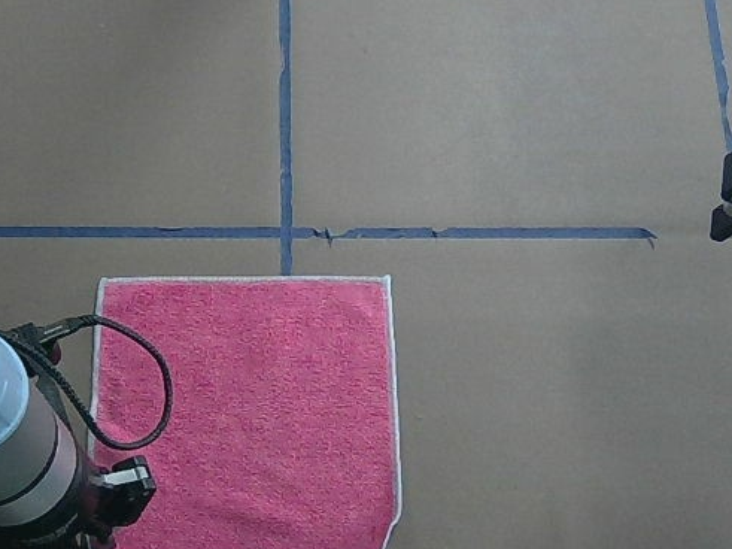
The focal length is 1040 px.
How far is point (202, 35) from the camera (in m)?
0.972
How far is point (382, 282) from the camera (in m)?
0.881
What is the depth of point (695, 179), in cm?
92.4
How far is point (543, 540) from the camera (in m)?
0.807
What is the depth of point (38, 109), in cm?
93.7
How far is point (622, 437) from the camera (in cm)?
83.5
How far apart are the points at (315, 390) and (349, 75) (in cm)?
30.9
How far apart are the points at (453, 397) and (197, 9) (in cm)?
44.3
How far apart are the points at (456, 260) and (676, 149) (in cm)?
23.0
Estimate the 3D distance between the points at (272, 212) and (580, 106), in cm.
29.8
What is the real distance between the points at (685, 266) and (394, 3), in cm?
36.2
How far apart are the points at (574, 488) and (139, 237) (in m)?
0.418
